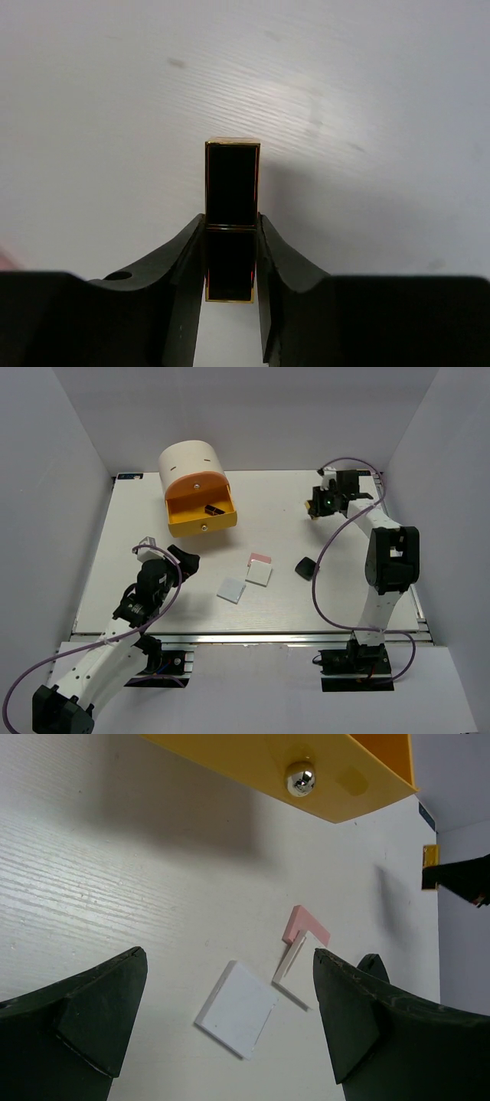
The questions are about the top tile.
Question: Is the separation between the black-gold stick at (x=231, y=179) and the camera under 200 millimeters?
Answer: yep

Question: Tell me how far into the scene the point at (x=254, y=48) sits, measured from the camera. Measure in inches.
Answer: about 8.3 inches

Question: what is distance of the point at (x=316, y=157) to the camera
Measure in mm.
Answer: about 210 millimeters

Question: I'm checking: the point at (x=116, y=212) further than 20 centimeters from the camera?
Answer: yep

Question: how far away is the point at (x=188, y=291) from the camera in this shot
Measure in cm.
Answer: about 9.0 centimeters

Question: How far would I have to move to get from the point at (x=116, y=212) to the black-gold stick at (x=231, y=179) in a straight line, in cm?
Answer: about 15.2 centimeters

